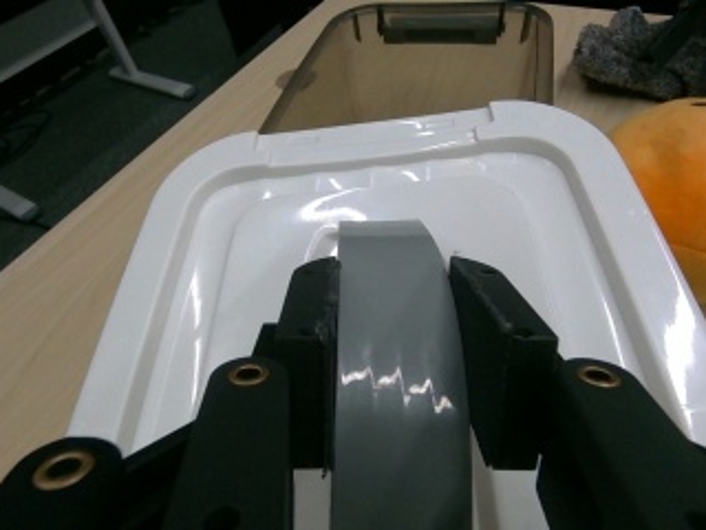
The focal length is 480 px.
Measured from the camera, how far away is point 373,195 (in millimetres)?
189

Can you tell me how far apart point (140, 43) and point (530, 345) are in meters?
2.731

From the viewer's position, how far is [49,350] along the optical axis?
0.371m

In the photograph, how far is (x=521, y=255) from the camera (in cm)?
17.3

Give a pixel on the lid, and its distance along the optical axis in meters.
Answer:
[565, 221], 0.180 meters

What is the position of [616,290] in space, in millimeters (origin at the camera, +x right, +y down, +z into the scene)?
(87, 8, 158)

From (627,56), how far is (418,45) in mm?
215

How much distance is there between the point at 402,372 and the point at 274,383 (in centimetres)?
2.7

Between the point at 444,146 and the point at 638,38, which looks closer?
the point at 444,146

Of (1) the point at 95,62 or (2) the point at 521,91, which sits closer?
(2) the point at 521,91

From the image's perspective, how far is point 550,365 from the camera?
0.074m

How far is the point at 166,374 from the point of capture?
6.44 inches

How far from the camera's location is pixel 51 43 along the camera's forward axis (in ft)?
6.098

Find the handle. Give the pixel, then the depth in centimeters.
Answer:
(391,332), 9.1 centimeters

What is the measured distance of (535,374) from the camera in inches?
2.95

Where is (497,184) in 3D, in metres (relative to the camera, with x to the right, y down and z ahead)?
(0.058, -0.032, 0.192)

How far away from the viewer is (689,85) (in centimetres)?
42.8

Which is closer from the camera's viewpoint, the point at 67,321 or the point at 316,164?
the point at 316,164
